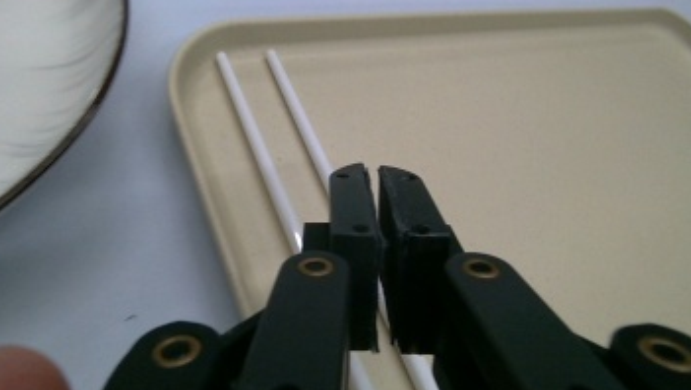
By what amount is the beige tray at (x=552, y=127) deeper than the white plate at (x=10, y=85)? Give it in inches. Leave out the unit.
3.9
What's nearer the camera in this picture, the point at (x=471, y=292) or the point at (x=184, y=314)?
point at (x=471, y=292)
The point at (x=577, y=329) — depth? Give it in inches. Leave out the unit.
6.5
